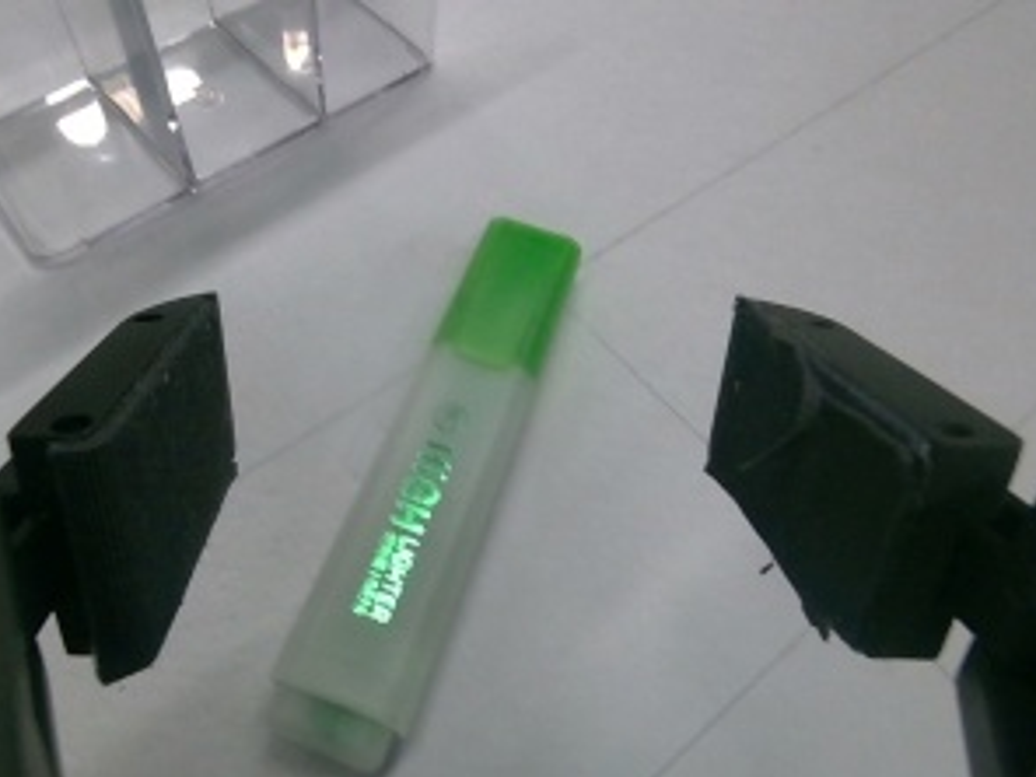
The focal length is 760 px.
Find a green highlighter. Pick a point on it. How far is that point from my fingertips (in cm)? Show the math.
Where the fingertips would meet: pixel (457, 387), depth ≈ 10.8 cm
Green highlighter: pixel (435, 502), depth ≈ 14.3 cm
Ahead = object depth − fingertip depth = 14.3 − 10.8 = 3.5 cm
Right of the fingertips ≈ -0.2 cm
Down from the fingertips ≈ 2.0 cm
Straight-line distance = √(ahead² + right² + down²) = √(3.5² + (-0.2)² + 2.0²) = 4.0 cm
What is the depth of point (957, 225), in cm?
19.9
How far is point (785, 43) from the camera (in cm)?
23.3
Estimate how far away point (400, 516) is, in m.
0.142
